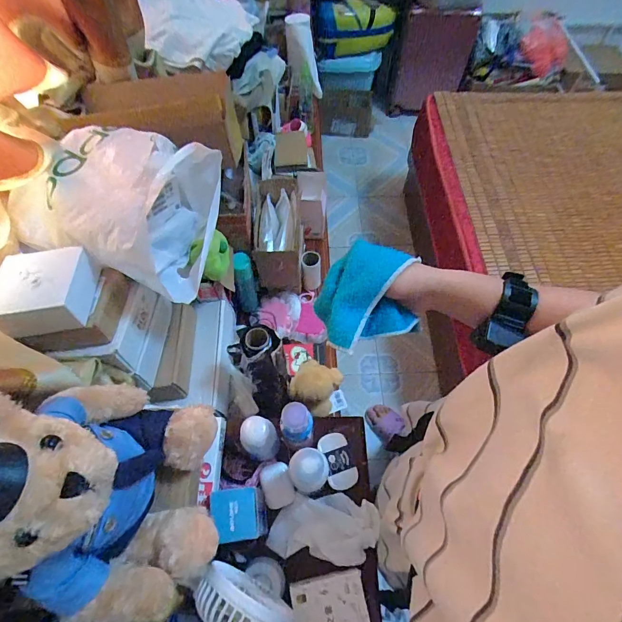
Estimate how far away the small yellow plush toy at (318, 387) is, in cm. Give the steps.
Edge pixels: (332, 367), (314, 416)
True span: about 9.7 cm
Span in pixels = sqrt((332 - 314)^2 + (416 - 367)^2) = 52 px
Focal length: about 370 px
Depth = focal length * true span / span in pixels = 370 * 9.7 / 52 = 69.0 cm
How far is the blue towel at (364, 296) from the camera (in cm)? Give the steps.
Edge pixels: (354, 243), (353, 346)
True span: about 11.5 cm
Span in pixels = sqrt((354 - 353)^2 + (346 - 243)^2) = 103 px
Depth = focal length * true span / span in pixels = 370 * 11.5 / 103 = 41.3 cm
